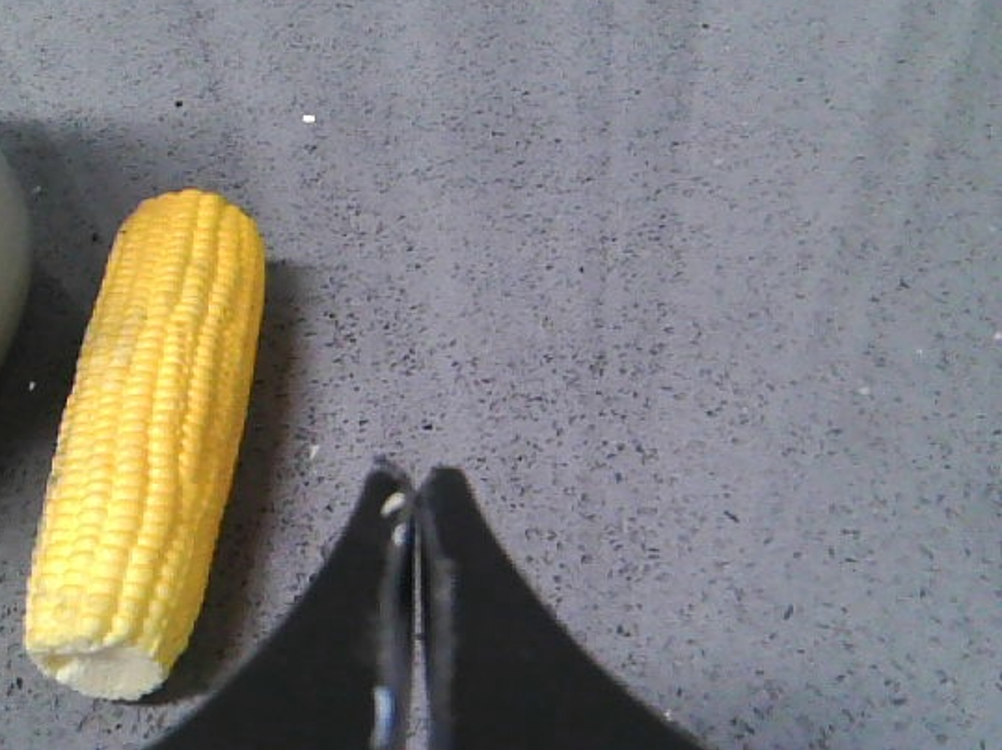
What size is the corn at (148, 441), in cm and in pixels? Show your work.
Physical size ≈ 15.1 cm
Edges: (92, 695), (203, 194)
Apparent size = √((203 - 92)² + (695 - 194)²) = 513 px
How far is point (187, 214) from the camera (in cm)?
29.1
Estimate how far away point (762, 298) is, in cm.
30.6
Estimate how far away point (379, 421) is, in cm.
28.6
